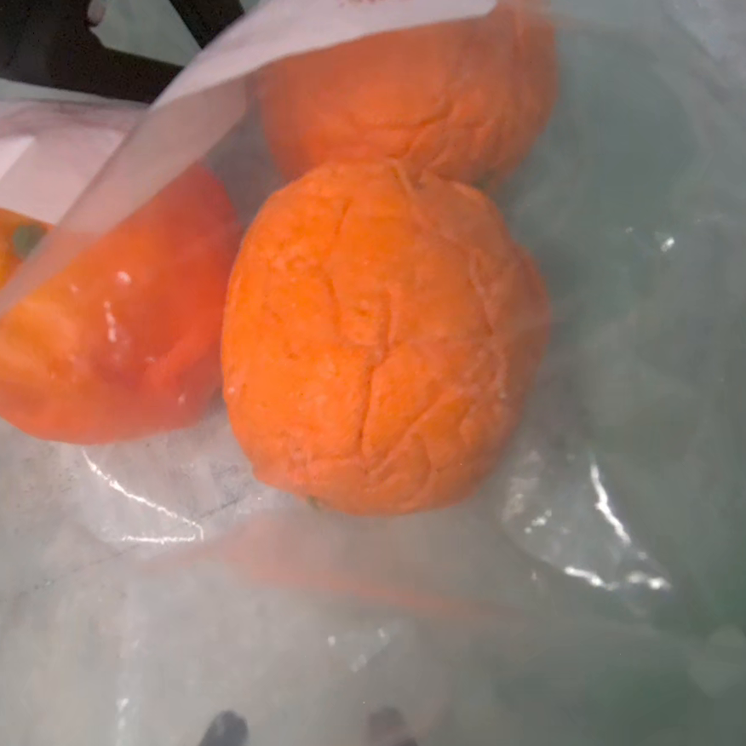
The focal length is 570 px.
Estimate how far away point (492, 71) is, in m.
0.119
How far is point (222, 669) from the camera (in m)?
0.148
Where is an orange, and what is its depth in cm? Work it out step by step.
Pixel: (389, 314)
Opposite edges: (320, 502), (435, 175)
Apparent size = √((435 - 320)² + (502 - 175)²) = 347 px
True size ≈ 6.4 cm
Depth = focal length × true size / apparent size = 570 × 6.4 / 347 = 10.5 cm
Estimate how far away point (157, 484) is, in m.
0.160
